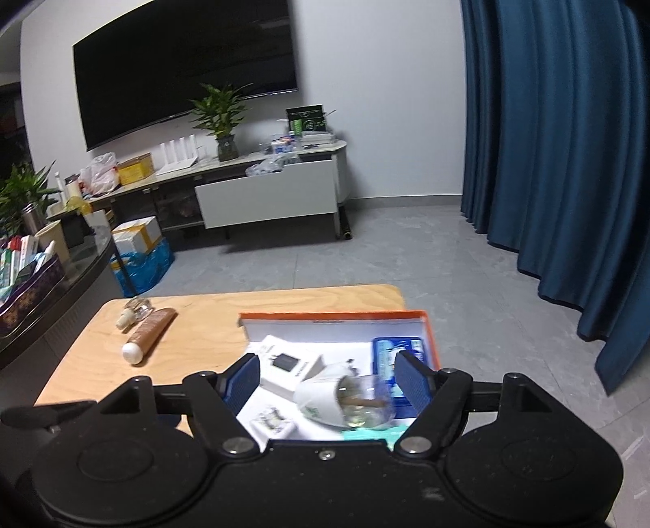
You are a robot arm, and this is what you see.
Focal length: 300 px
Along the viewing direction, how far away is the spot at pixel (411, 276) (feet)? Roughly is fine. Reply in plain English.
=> Close to 4 feet.
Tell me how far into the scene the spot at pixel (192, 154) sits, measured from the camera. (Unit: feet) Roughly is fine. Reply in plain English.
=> Close to 5 feet.
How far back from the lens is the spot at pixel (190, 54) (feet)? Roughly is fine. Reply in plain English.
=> The camera is 4 feet from the spot at pixel (190, 54).
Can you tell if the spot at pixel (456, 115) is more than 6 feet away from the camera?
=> No.
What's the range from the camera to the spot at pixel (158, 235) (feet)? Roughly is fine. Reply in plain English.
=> 4 feet or so.
